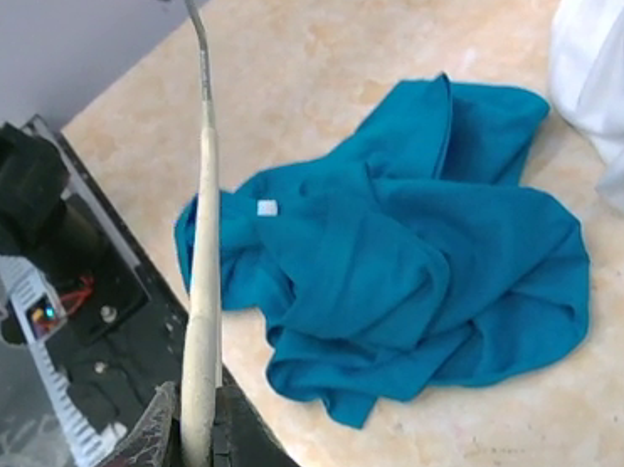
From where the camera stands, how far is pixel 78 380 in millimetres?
519

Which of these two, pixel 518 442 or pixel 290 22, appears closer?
pixel 518 442

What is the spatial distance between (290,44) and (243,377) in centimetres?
37.2

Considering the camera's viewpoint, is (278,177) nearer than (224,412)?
No

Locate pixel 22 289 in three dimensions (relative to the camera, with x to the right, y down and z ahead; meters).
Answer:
(-0.287, 0.055, 0.623)

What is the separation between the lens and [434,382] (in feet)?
1.318

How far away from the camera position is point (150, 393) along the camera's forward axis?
48.6 centimetres

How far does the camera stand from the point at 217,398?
12.4 centimetres

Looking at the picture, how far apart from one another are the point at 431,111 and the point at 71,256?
0.323m

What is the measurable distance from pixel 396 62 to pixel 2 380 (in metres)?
0.452

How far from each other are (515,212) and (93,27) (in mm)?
615

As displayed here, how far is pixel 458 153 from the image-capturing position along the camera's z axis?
479 millimetres

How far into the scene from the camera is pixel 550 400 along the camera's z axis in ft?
1.256

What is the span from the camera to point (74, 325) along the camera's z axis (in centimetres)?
55.8

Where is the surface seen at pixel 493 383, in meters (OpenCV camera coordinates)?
(0.106, 0.090, 0.398)

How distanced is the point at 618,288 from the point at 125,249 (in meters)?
0.403

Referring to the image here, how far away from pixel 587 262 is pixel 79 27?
0.650m

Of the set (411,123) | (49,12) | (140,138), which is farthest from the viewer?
(49,12)

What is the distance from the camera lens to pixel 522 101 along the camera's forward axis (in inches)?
19.29

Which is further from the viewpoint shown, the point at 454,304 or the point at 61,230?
the point at 61,230

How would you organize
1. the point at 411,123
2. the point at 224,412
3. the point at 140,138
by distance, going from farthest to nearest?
the point at 140,138 → the point at 411,123 → the point at 224,412

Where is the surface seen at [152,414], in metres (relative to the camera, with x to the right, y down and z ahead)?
(-0.029, 0.032, 0.113)

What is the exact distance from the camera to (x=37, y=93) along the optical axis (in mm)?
817
